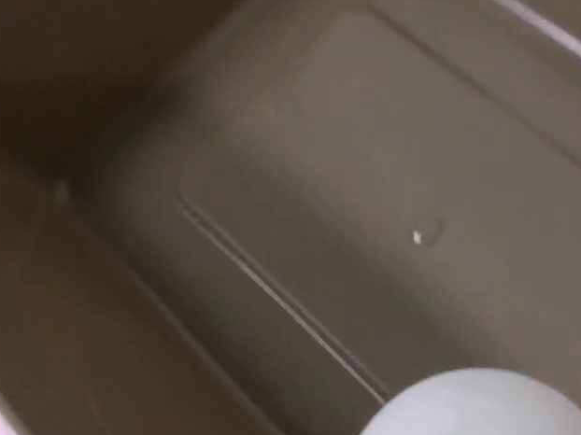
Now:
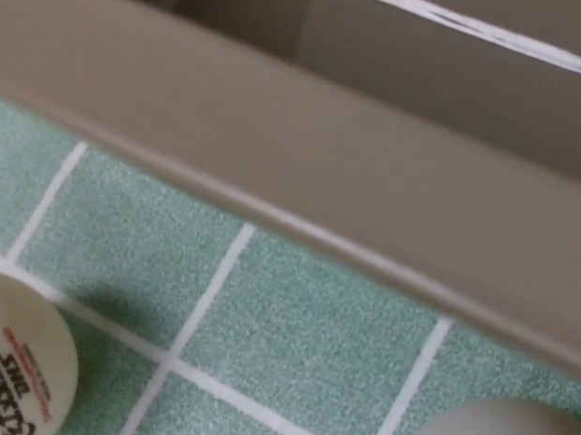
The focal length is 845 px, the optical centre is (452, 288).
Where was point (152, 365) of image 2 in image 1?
hidden
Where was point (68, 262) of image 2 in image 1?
out of view
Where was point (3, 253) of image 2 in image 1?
out of view
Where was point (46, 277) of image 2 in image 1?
out of view
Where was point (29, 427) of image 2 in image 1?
out of view
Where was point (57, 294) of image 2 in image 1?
out of view
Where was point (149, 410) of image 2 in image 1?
out of view
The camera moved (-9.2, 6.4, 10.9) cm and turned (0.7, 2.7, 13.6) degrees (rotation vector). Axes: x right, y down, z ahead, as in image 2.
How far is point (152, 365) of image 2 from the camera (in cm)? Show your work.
Same point in image 1: hidden, so can't triangulate
Depth ≈ 17.3 cm
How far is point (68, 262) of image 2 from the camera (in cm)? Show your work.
Same point in image 1: out of view, so can't triangulate
Depth ≈ 18.5 cm
